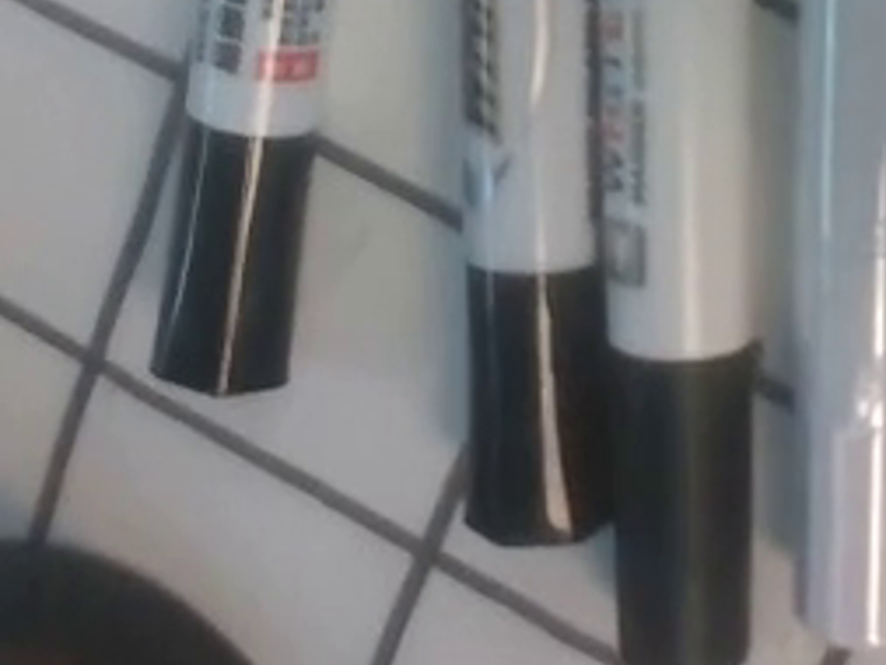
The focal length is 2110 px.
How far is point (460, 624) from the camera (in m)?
0.253
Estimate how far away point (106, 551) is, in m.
0.267
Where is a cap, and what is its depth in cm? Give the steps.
Position in the image: (243, 187)
Edges: (216, 394), (252, 138)
Apparent size = √((252 − 216)² + (394 − 138)²) = 259 px
True size ≈ 3.1 cm
Distance = focal length × true size / apparent size = 2110 × 3.1 / 259 = 25.3 cm
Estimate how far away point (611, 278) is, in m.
0.223
